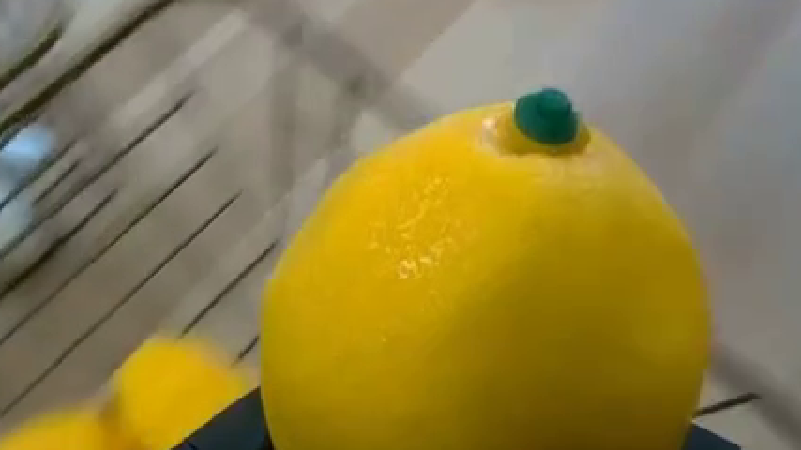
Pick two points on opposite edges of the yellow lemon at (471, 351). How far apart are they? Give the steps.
Real span ≈ 5.4 cm
Edge pixels: (267, 427), (700, 268)
Span in pixels = √((700 − 267)² + (427 − 268)²) = 461 px
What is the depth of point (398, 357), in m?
0.063
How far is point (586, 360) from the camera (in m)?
0.061
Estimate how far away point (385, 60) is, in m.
0.323
